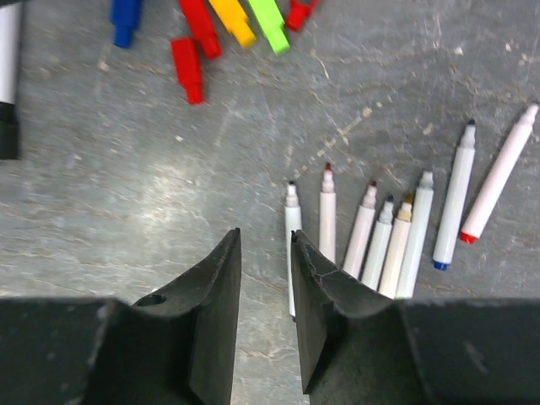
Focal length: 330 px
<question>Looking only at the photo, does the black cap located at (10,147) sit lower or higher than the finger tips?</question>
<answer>The black cap located at (10,147) is higher in the photo.</answer>
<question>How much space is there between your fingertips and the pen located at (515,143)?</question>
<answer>My estimate: 14.8 centimetres.</answer>
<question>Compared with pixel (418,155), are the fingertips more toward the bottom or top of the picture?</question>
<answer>The fingertips are closer to the bottom edge than pixel (418,155).</answer>
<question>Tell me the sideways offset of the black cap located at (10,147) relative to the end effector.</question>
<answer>15.1 centimetres to the left.</answer>
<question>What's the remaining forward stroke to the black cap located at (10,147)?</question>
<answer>6.6 centimetres in the pointing direction.</answer>
